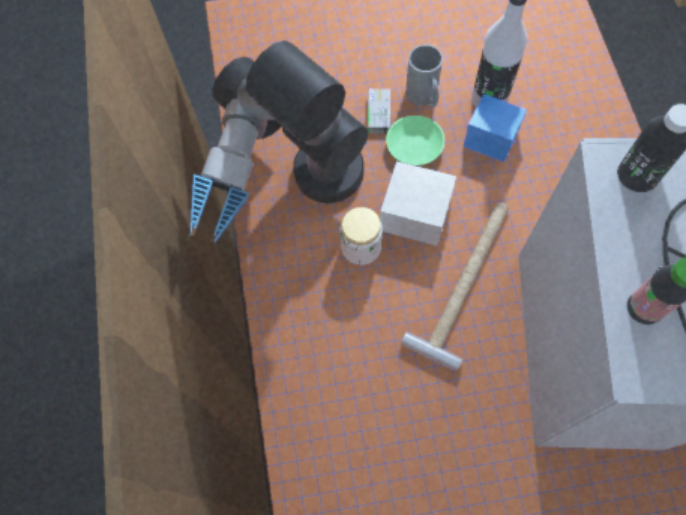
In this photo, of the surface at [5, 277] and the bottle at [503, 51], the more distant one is the surface at [5, 277].
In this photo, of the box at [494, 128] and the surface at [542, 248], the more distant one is the box at [494, 128].
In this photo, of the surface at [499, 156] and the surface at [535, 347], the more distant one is the surface at [499, 156].
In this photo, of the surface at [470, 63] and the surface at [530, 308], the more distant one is the surface at [470, 63].
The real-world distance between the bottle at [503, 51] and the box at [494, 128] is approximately 0.5 ft.
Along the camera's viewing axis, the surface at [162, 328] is 3.7 ft out.
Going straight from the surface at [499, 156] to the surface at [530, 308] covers 1.1 ft.
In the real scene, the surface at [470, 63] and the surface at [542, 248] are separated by 1.8 ft, point to point.
